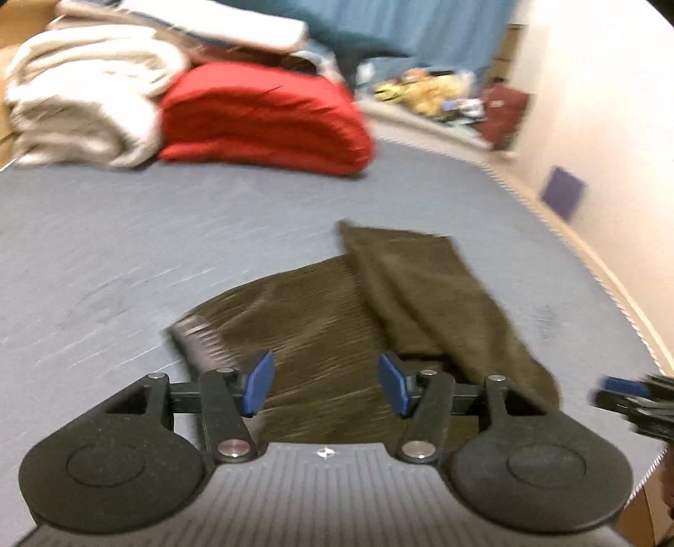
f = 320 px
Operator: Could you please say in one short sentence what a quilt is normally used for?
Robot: It is used to keep a person warm in bed.
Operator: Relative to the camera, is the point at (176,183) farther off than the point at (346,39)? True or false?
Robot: False
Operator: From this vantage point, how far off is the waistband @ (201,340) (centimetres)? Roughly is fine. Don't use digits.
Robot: Thirty-two centimetres
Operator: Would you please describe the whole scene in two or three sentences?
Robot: A dark olive-brown garment lies spread out on a flat grey surface, with a black two-fingered gripper in front of it. Behind it are folded bedding in white and red, and a cluster of colorful items near a pale wall. Part of another gripper can be seen at the right edge.
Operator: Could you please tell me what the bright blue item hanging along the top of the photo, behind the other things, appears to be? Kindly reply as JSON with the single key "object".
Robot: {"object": "curtain"}
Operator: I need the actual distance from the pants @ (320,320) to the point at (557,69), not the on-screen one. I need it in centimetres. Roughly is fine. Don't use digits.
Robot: One hundred eighty-eight centimetres
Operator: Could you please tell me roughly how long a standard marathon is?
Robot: About 42 kilometres
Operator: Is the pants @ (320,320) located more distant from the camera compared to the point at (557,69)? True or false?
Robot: False
